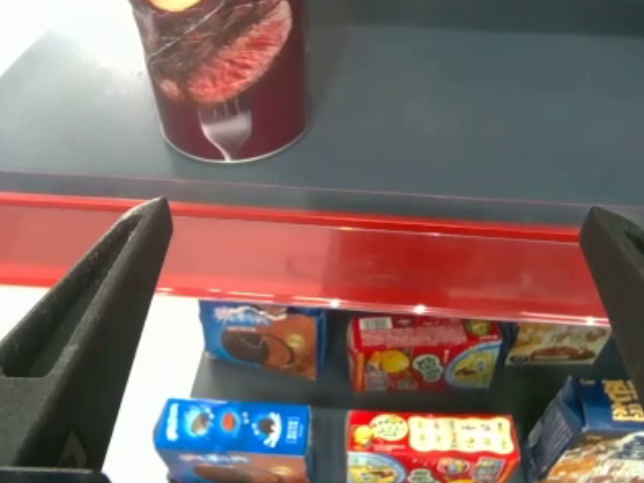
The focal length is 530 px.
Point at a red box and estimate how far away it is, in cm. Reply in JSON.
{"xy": [410, 352], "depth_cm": 56.4}
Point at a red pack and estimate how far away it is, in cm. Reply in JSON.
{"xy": [415, 449], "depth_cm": 48.3}
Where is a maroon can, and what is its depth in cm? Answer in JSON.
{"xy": [215, 0], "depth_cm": 17.9}
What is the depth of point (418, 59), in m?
0.28
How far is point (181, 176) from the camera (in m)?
0.22
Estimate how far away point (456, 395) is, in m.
0.60
